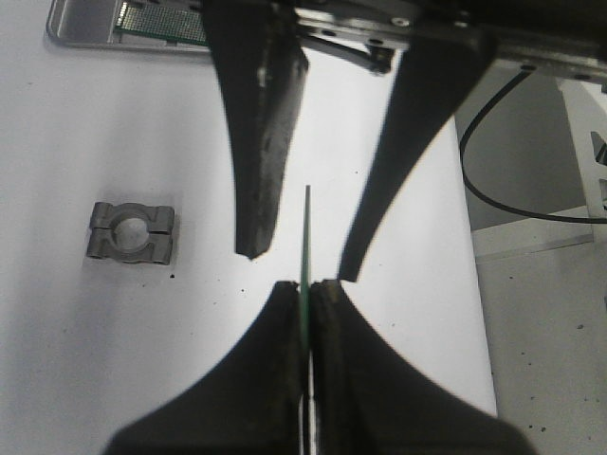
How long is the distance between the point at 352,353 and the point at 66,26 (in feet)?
1.306

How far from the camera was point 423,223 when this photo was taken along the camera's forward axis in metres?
0.346

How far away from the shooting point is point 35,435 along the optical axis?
0.905 feet

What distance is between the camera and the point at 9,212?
1.061 ft

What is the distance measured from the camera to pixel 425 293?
32.7 centimetres

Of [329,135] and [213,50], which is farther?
[329,135]

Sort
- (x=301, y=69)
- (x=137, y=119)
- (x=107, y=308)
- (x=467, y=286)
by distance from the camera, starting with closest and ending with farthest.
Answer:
(x=301, y=69)
(x=107, y=308)
(x=467, y=286)
(x=137, y=119)

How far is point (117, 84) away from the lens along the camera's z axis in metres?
0.368

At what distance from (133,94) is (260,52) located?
27.8 cm

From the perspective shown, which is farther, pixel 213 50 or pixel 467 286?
pixel 467 286

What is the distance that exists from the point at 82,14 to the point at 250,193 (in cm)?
33.8

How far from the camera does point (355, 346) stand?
3.41 inches

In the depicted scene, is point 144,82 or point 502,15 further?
point 144,82

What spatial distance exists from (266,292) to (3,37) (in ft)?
0.968

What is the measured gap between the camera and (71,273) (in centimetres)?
31.2

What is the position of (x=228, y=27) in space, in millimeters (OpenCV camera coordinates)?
(-20, -46, 120)

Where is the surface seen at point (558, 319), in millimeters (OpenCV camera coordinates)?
(339, 152, 627)

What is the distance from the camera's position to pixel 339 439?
74 mm

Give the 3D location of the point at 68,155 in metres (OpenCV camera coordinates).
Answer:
(-0.172, -0.037, 0.342)

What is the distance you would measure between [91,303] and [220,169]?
4.98 inches

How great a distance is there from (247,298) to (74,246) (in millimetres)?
122

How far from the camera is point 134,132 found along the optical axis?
13.94 inches

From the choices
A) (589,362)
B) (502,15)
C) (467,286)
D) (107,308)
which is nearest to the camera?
(502,15)
